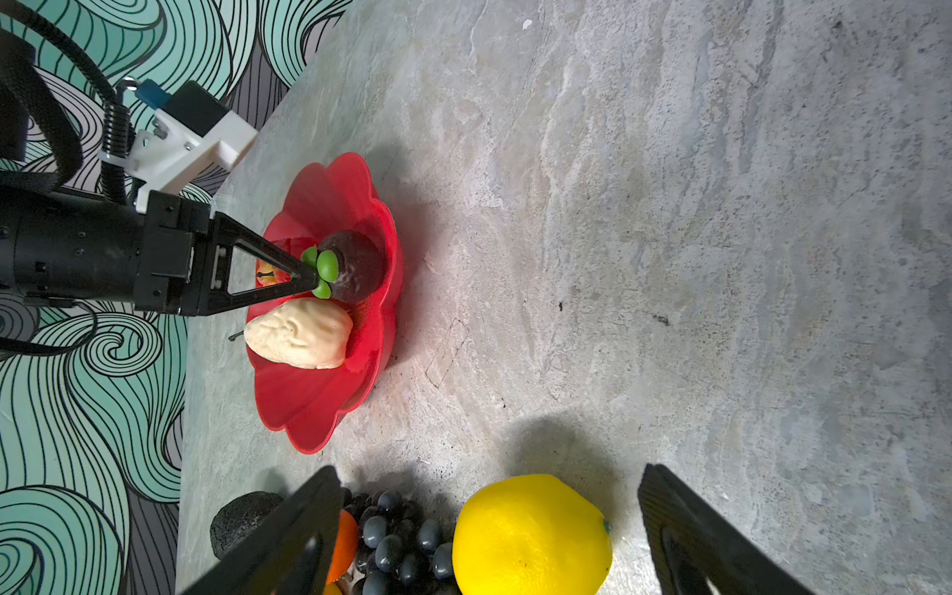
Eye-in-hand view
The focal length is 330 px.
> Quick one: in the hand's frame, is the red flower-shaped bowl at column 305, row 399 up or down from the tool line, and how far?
14.9 cm down
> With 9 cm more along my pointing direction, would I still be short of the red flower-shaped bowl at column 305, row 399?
yes
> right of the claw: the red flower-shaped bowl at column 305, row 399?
no
